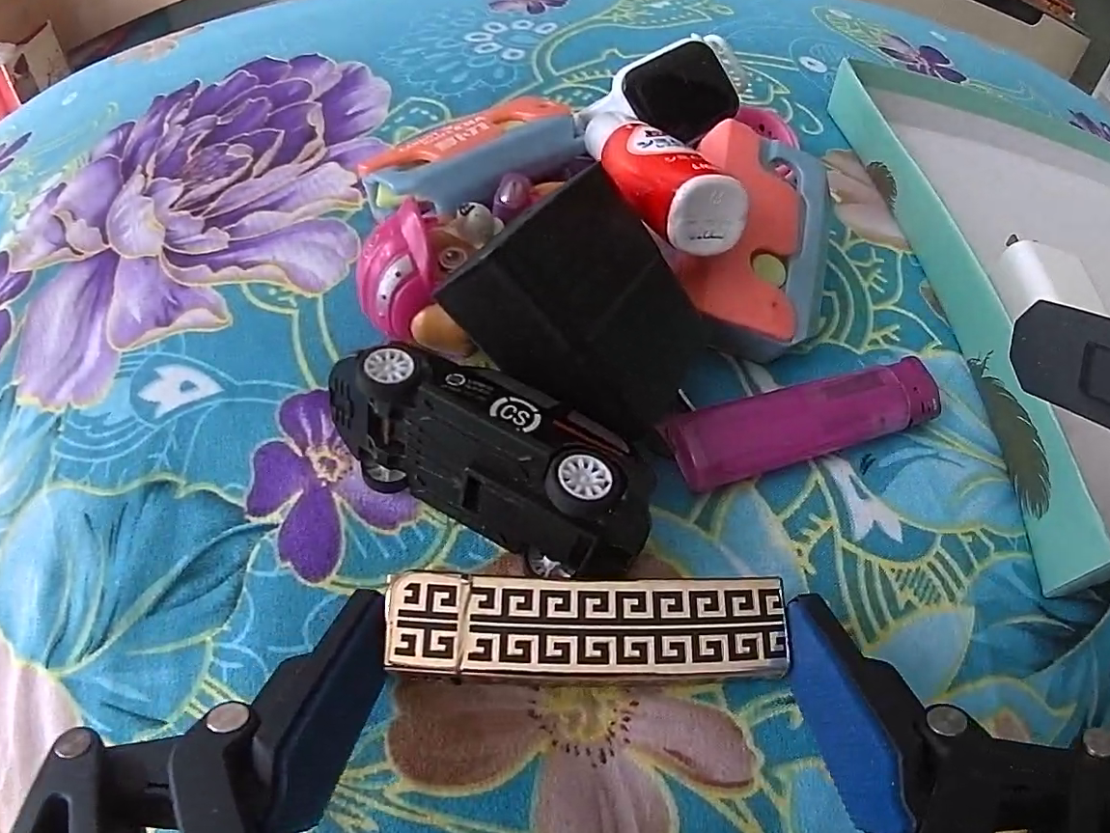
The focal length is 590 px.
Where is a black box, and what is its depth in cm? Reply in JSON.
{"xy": [581, 317], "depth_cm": 11.2}
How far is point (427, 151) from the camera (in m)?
0.16
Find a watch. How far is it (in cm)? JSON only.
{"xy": [682, 90], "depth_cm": 16.7}
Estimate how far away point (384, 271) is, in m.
0.13
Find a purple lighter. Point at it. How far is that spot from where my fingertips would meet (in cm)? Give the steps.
Where the fingertips would meet: at (580, 591), depth ≈ 13.1 cm
Purple lighter: at (803, 423), depth ≈ 13.9 cm
Ahead = object depth - fingertip depth = 13.9 - 13.1 = 0.8 cm
Right of the fingertips ≈ 5.5 cm
Down from the fingertips ≈ -3.8 cm
Total distance = √(ahead² + right² + down²) = √(0.8² + 5.5² + (-3.8)²) = 6.7 cm
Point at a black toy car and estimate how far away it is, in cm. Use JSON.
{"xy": [489, 457], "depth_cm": 11.0}
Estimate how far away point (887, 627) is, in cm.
12.1
